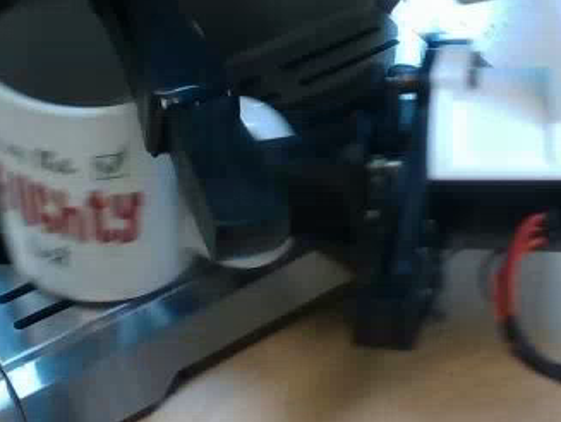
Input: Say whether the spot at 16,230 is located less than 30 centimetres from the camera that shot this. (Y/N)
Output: N
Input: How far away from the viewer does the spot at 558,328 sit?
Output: about 48.7 centimetres
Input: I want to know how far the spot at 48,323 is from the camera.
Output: about 39.7 centimetres
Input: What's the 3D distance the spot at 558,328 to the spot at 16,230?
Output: about 25.2 centimetres
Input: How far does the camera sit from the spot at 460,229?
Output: about 33.3 centimetres
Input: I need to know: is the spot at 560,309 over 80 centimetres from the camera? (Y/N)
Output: N
